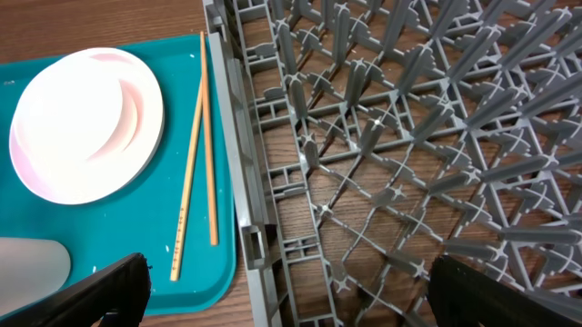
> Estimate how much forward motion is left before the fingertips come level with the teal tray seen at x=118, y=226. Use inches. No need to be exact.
7 inches
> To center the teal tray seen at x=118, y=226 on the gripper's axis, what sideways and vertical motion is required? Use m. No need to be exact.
0.19 metres left; 0.13 metres down
